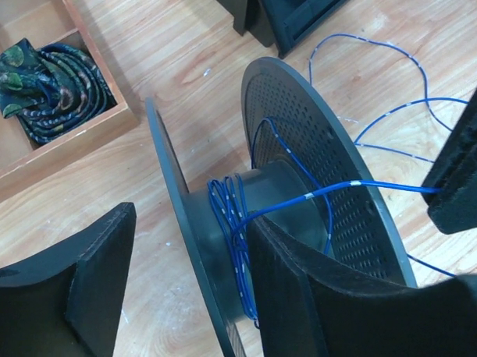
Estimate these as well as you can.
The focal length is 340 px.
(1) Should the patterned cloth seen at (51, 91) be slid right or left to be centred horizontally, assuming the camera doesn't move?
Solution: right
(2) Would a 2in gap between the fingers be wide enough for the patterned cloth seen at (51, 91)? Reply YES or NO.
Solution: NO
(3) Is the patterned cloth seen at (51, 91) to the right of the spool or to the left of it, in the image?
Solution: left
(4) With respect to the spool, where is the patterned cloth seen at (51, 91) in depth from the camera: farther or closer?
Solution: farther
